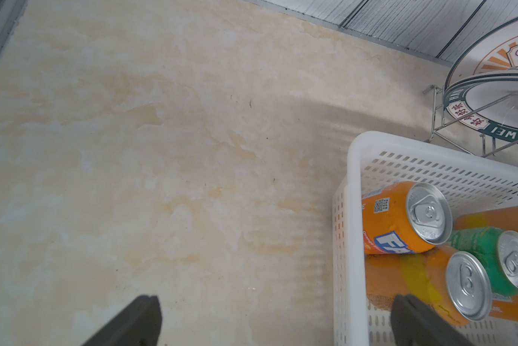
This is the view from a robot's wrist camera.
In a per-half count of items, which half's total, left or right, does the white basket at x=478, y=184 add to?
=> right
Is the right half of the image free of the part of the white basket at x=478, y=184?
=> no
